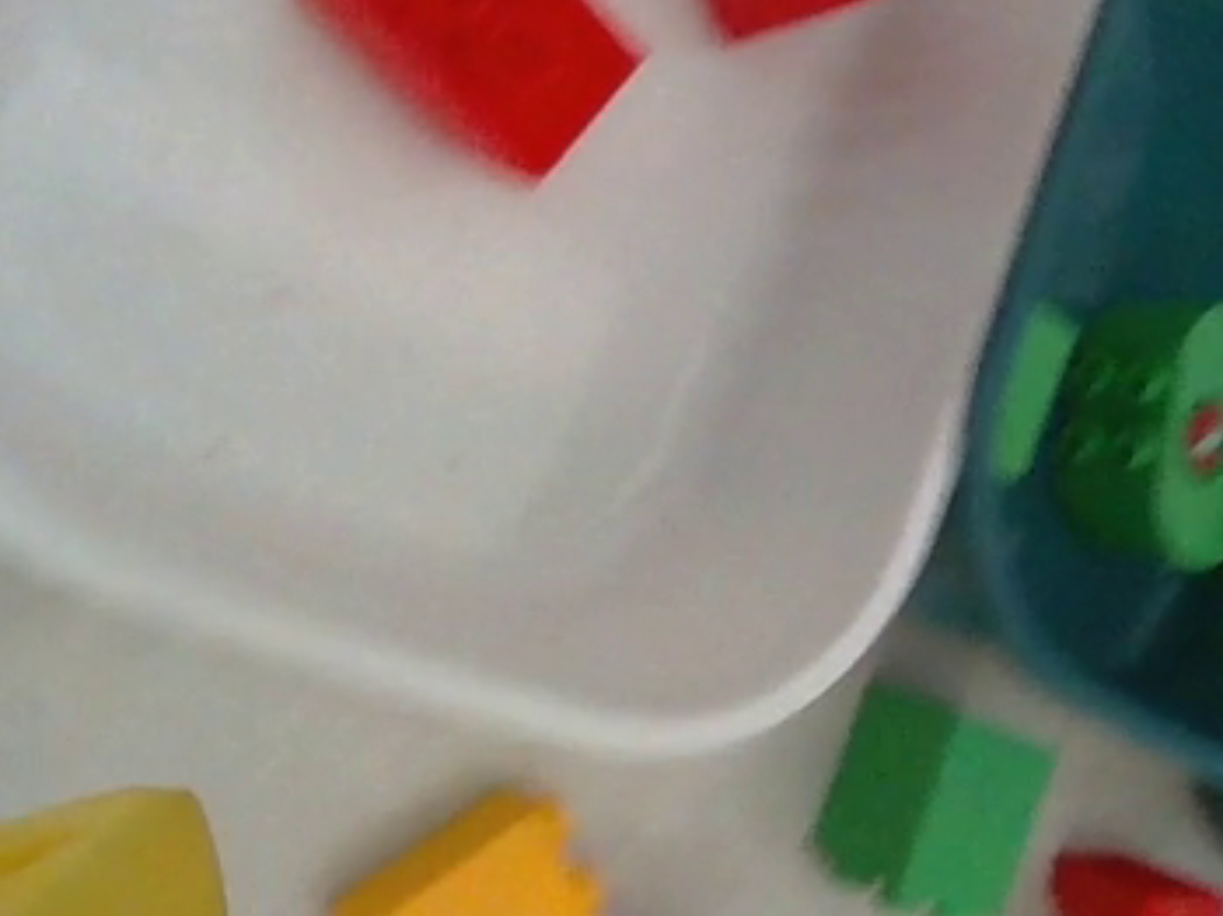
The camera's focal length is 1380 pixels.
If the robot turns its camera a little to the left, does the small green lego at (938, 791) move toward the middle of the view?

No

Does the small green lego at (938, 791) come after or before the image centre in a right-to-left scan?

Before

